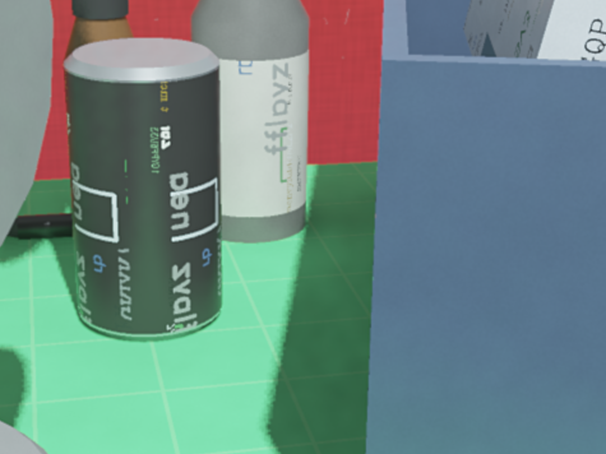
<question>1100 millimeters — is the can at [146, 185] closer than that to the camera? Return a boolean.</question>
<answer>True</answer>
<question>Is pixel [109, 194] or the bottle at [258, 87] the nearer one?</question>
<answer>pixel [109, 194]</answer>
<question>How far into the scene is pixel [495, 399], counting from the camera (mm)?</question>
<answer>314</answer>
